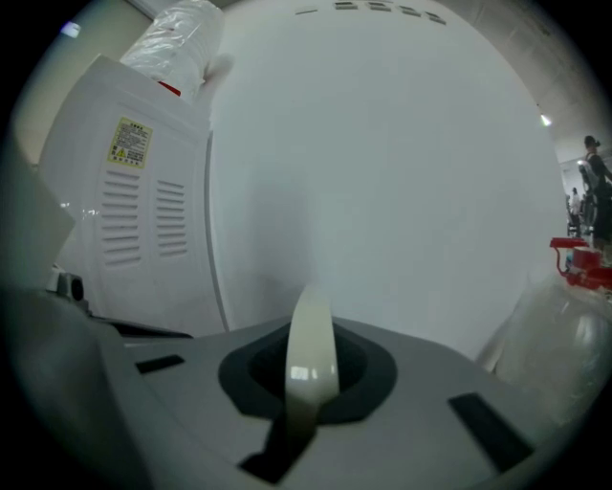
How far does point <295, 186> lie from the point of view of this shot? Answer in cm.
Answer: Roughly 21.8 cm
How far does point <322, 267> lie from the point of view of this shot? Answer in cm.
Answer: Roughly 22.1 cm
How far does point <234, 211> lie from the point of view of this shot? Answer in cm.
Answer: Roughly 24.4 cm
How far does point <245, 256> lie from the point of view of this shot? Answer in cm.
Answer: Roughly 24.7 cm
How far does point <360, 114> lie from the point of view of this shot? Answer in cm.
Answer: Roughly 18.5 cm
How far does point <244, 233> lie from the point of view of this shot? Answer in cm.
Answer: Roughly 24.3 cm
